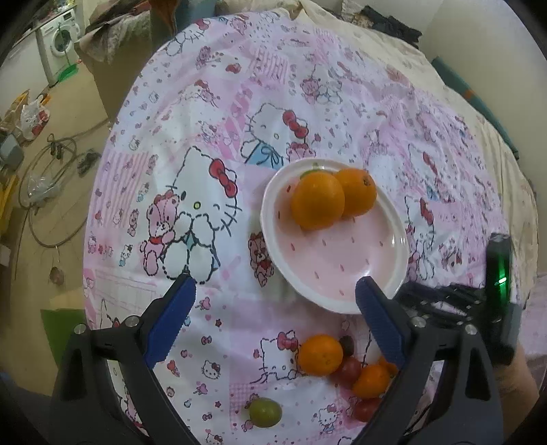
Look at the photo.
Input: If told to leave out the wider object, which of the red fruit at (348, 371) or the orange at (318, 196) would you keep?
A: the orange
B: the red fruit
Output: B
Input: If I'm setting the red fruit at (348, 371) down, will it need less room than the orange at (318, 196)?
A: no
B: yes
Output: B
